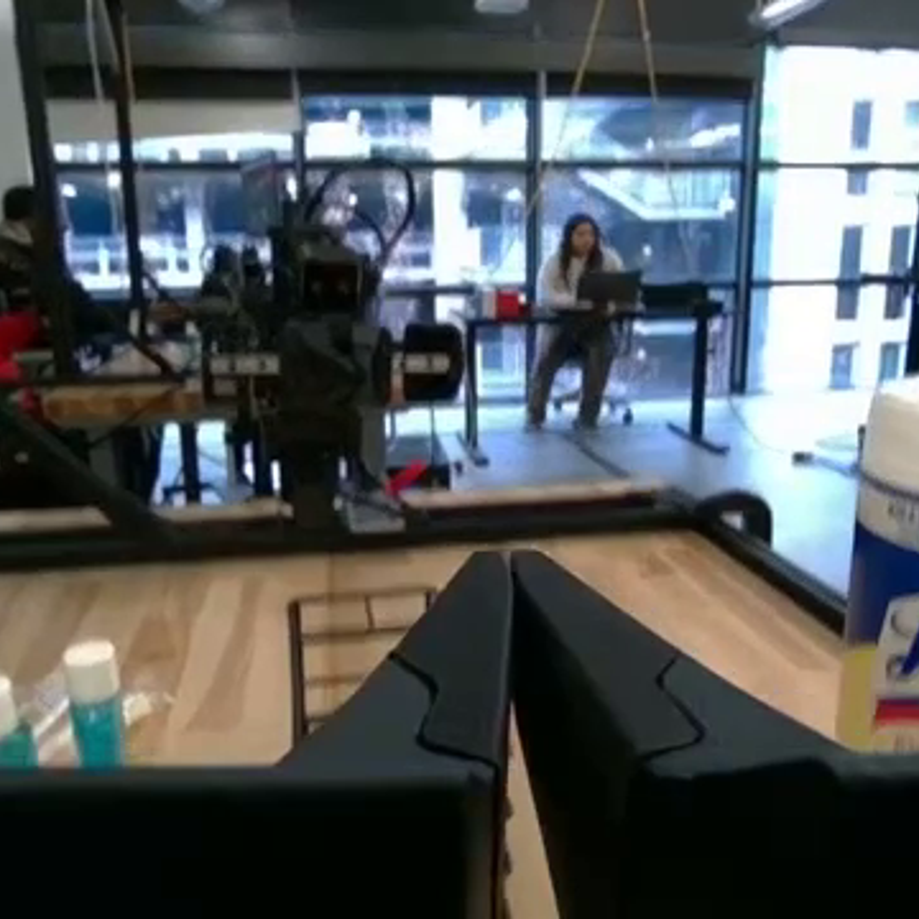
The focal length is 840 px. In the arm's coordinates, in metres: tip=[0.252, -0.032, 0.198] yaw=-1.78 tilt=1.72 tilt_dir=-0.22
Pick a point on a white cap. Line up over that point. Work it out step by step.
White cap: at (93, 654)
Going straight down, the gripper lands: below the image
Offset right in the image ≈ -0.174 m
Offset up in the image ≈ 0.244 m
Image right, in the arm's axes = (cos(yaw), sin(yaw)) = (cos(-1.78), sin(-1.78)) = (-0.208, -0.978)
Image up, in the arm's axes = (-sin(yaw), cos(yaw)) = (0.978, -0.208)
Move = offset right * image right + offset up * image up = -0.174 * (-0.208, -0.978) + 0.244 * (0.978, -0.208) = (0.275, 0.119) m
Target = tip + move = (0.252, -0.032) + (0.275, 0.119) = (0.527, 0.087) m
Length of the move = sqrt(0.275^2 + 0.119^2) = 0.300 m
Lined up before moving (within 0.02 m)? 0.300 >= 0.02, so no
